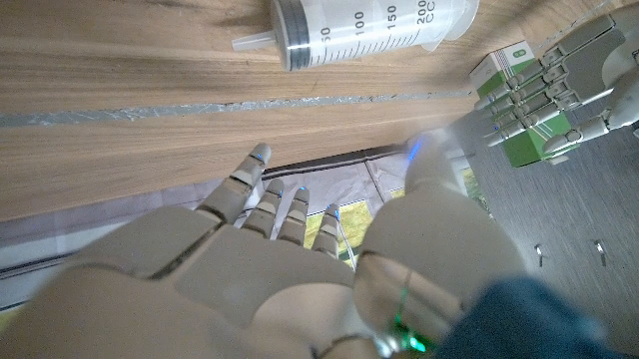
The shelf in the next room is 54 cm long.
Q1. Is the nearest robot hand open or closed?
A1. The nearest robot hand is open, with its fingers extended.

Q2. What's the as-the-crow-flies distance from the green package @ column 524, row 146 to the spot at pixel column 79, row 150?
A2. roughly 0.641 m

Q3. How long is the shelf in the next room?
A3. 54 cm

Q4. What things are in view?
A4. Two robot hands, a large syringe, a green and white box, and a wooden surface with a grey strip are in view.

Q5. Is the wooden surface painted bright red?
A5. No, the wooden surface is a light brown.

